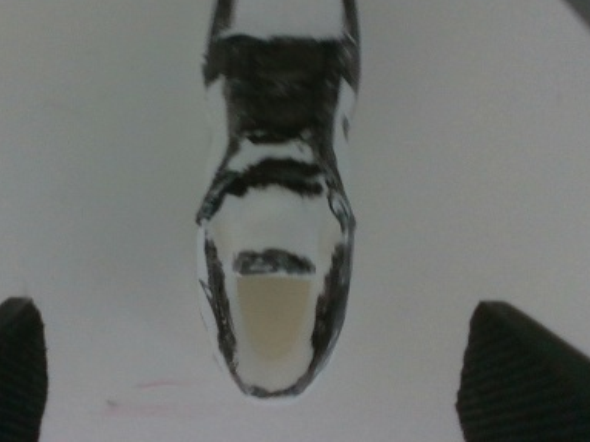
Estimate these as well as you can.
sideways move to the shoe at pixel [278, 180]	Right 1.2 cm
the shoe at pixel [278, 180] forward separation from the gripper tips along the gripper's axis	9.6 cm
